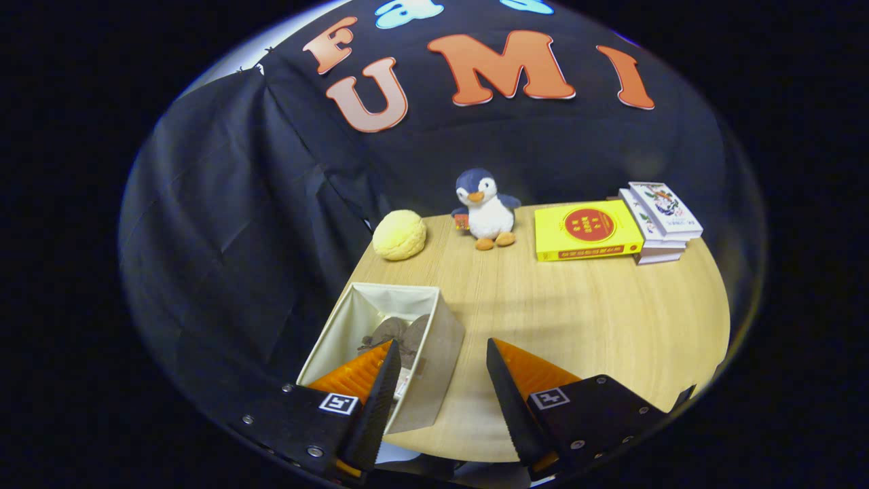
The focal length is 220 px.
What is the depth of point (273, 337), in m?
0.612
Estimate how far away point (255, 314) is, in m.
0.567
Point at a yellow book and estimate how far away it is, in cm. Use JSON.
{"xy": [587, 233], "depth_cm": 43.3}
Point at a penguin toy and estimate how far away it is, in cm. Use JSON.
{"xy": [486, 209], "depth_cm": 52.8}
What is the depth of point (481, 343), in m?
0.399
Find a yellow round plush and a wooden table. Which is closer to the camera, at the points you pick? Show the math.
Yellow round plush: pixel (399, 235), depth ≈ 58.9 cm
Wooden table: pixel (584, 319), depth ≈ 34.9 cm
Comparison: 34.9 < 58.9
Closer to the camera: wooden table
